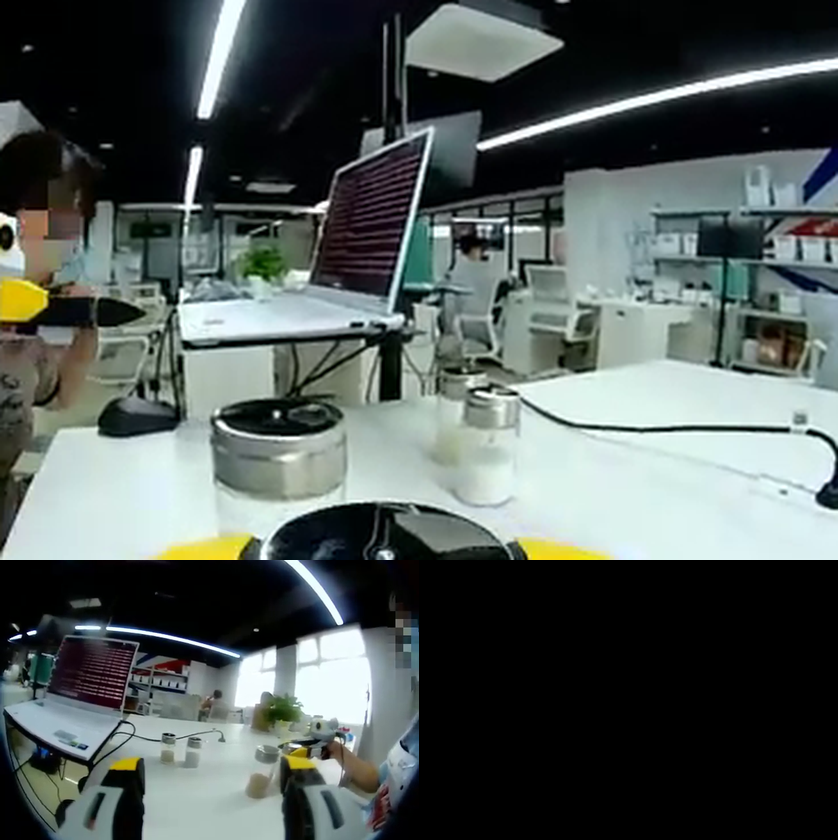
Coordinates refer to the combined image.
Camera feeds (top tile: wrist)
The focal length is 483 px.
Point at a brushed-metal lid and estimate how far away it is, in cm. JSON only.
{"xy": [279, 448], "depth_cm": 16.5}
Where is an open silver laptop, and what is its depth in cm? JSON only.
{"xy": [323, 270], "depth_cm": 82.9}
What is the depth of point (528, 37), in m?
2.71
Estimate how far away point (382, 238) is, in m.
0.64
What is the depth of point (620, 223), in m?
4.79
